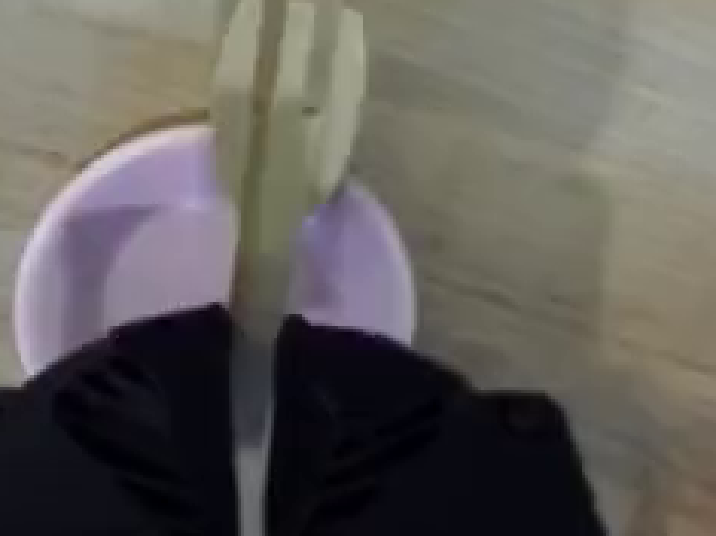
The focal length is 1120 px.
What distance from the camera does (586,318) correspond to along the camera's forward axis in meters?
0.243

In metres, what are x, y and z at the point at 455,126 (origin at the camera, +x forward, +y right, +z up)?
(0.224, 0.019, 0.028)

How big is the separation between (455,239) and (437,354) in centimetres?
2.6

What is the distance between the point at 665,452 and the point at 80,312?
0.133m

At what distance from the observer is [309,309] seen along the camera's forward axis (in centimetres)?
22.8

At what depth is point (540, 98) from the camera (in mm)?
225

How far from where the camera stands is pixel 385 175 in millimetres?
225

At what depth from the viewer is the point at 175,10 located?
0.208 meters

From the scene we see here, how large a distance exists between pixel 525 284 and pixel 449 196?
2.6cm

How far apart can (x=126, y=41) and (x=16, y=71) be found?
2.2 centimetres

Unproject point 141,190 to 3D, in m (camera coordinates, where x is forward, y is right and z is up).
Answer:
(0.212, -0.042, 0.015)

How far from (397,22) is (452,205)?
39mm

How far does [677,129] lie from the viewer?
0.231m

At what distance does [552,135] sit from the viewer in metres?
0.228

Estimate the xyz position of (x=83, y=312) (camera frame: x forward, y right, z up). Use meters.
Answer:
(0.220, -0.055, -0.009)

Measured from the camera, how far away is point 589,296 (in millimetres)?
241

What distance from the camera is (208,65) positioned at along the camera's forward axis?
21.2 centimetres
